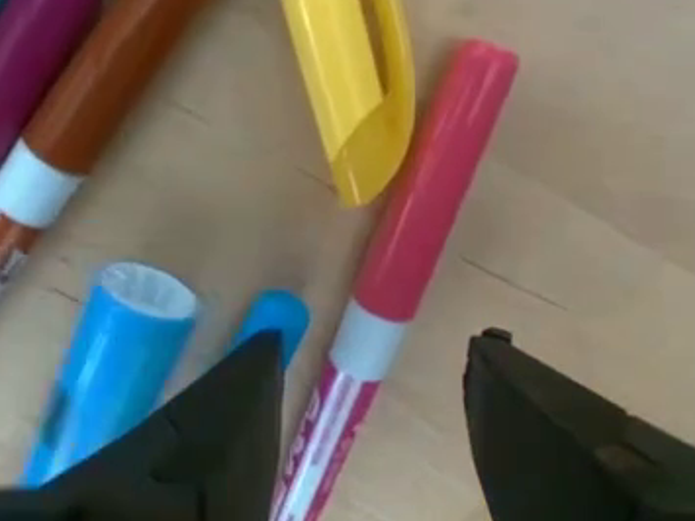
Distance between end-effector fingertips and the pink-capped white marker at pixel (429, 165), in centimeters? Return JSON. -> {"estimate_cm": 4}
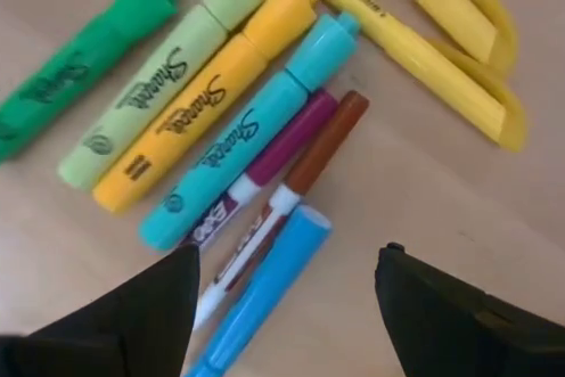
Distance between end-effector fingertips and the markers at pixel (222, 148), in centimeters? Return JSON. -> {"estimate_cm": 7}
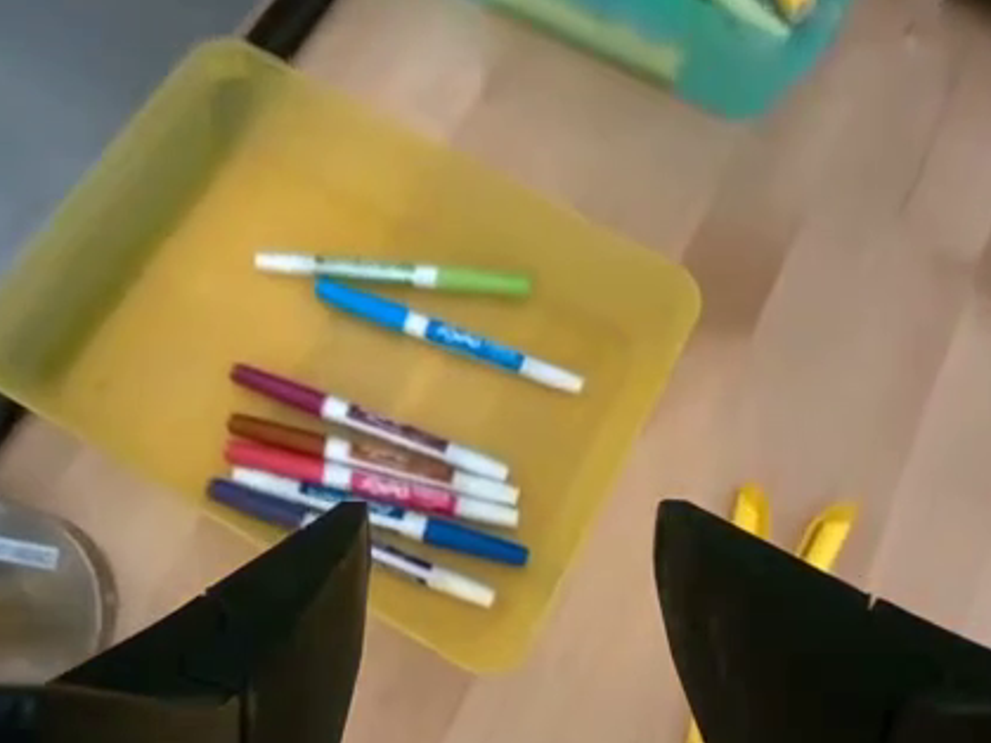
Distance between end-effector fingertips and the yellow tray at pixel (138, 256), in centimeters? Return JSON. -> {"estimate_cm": 33}
